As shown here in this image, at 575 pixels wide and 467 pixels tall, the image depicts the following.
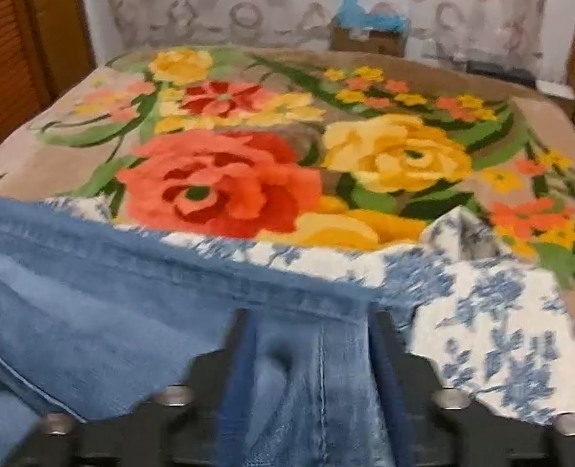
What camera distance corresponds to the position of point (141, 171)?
2.547 feet

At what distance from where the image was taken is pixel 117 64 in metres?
1.155

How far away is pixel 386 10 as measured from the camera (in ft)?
5.214

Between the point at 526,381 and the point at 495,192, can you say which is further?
the point at 495,192

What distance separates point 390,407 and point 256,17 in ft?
6.470

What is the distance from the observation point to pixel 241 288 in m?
0.214

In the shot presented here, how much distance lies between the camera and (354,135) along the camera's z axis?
33.33 inches

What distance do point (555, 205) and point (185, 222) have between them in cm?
68.8

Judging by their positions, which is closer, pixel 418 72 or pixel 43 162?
pixel 43 162

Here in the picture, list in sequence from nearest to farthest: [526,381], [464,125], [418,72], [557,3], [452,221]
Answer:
[526,381] → [452,221] → [464,125] → [418,72] → [557,3]

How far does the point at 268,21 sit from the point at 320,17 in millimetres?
252

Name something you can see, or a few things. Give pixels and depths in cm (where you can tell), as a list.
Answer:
- blue-and-white floral cloth [505,327]: 20.2 cm
- flowered blanket [322,150]: 80.5 cm
- pants [74,301]

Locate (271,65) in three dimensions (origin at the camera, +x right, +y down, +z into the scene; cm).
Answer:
(-5.2, -49.2, 111.1)

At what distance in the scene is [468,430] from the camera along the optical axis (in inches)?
2.48

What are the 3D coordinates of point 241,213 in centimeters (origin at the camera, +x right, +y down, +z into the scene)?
(-7.8, -3.3, 68.0)

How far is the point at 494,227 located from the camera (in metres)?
0.632

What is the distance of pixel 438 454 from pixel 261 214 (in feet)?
2.050

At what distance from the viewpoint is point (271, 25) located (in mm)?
1748
